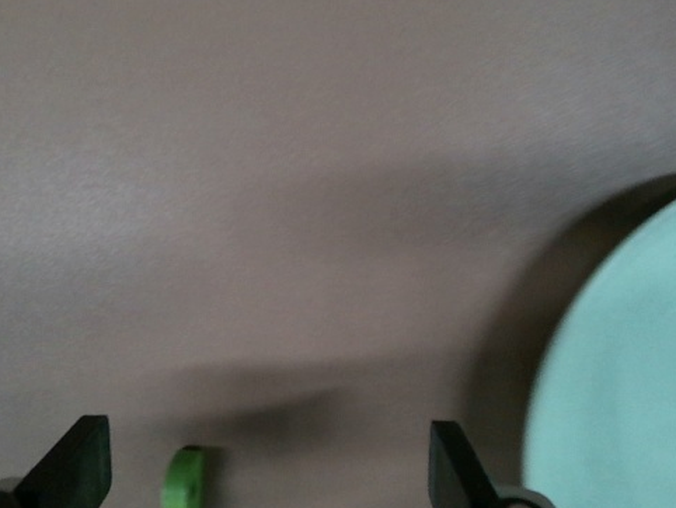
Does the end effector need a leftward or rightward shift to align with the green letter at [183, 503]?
It's left for the green letter at [183, 503].
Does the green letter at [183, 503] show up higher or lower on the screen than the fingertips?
In the picture, the green letter at [183, 503] appears lower than the fingertips.
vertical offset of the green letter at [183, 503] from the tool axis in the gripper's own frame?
You'd move 2.8 cm down.
